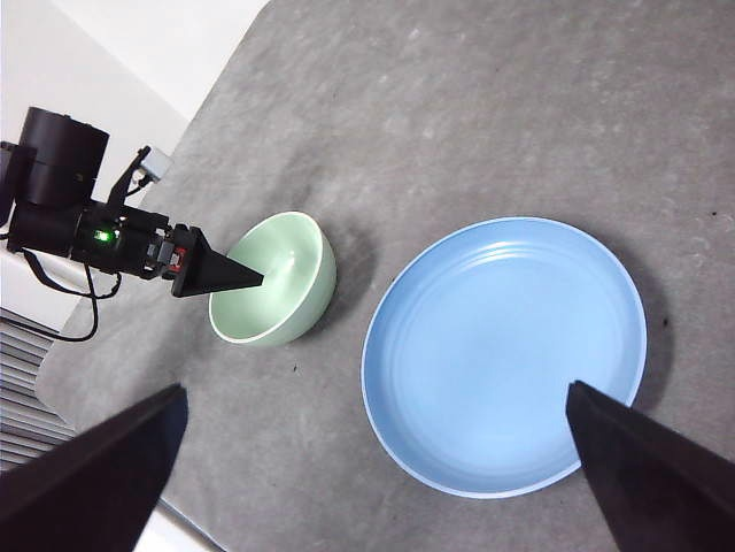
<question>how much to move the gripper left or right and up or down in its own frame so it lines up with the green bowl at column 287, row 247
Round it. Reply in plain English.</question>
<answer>The in-plane displacement from the gripper axis to the green bowl at column 287, row 247 amounts to 9 cm to the left and 10 cm down.</answer>
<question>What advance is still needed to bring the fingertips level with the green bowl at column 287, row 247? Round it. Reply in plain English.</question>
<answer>The green bowl: 41 cm.</answer>
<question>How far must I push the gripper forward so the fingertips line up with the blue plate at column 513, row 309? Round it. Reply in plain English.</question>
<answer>23 cm along the approach axis.</answer>
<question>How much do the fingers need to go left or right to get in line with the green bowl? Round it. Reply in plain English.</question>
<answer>Close to 9 cm to the left.</answer>
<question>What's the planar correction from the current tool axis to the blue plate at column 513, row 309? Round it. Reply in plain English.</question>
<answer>Go 10 cm to the right and 9 cm down.</answer>
